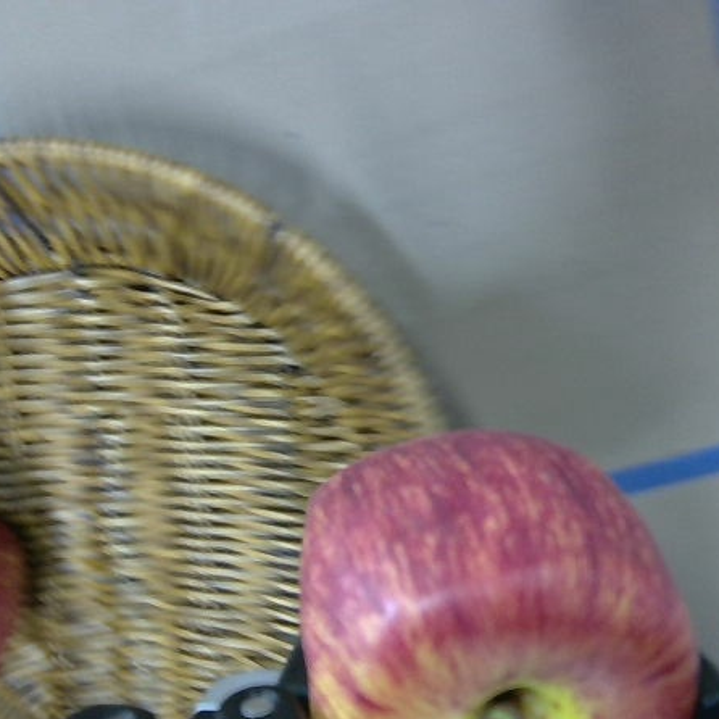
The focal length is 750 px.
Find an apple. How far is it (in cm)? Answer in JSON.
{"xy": [497, 624], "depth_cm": 10.6}
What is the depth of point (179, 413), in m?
0.262
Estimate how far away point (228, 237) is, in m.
0.233
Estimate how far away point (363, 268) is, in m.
0.260
